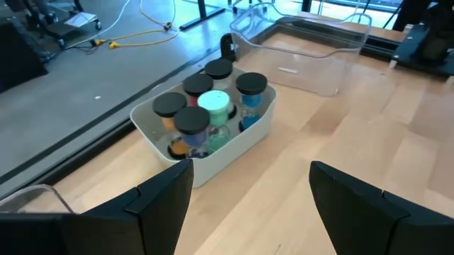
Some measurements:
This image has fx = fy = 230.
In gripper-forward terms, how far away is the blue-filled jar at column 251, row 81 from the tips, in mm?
244 millimeters.
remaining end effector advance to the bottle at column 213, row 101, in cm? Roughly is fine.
21 centimeters.
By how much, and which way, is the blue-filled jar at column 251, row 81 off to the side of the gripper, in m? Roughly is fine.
0.02 meters right.
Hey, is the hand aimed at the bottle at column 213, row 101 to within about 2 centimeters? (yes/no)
No.
